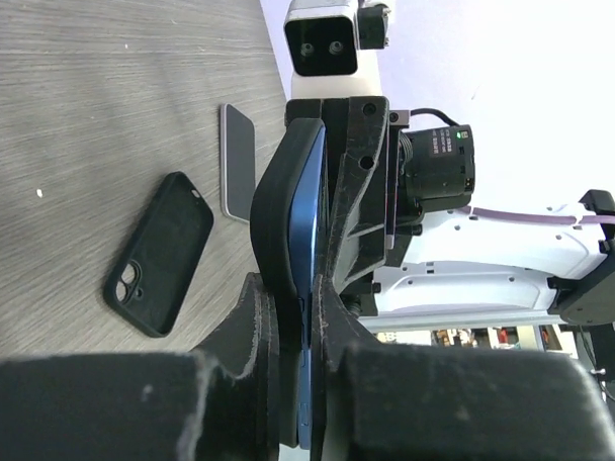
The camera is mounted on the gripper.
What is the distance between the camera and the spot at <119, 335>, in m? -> 0.306 m
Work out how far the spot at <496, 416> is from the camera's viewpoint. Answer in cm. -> 3.1 cm
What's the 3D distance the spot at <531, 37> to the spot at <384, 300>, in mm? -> 468 mm
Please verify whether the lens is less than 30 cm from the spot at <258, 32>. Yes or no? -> no
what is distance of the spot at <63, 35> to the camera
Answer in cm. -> 29.7 cm
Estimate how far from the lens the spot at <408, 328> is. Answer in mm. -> 826 mm
